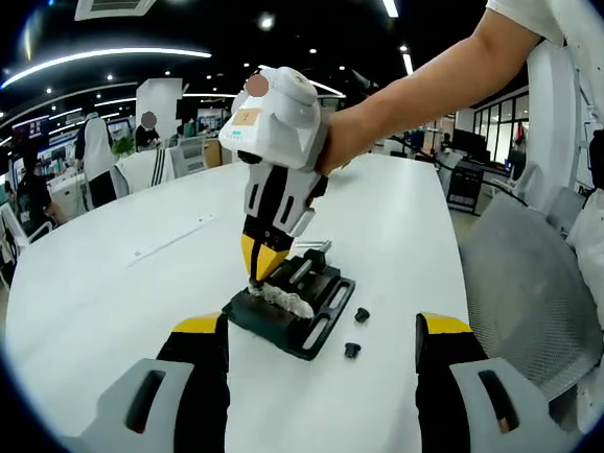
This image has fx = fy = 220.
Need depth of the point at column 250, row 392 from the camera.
Its depth is about 17.3 cm.

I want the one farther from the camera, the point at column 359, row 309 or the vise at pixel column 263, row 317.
The point at column 359, row 309 is more distant.

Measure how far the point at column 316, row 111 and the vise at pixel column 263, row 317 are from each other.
Roughly 20.6 cm in a straight line.

